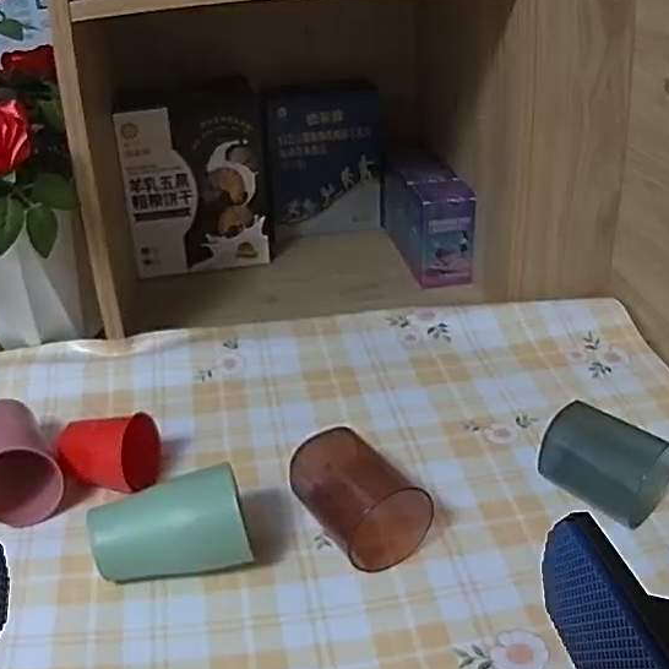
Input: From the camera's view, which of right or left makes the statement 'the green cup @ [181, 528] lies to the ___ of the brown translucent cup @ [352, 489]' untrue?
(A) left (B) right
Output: B
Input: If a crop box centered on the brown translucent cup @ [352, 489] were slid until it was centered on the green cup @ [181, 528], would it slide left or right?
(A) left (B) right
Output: A
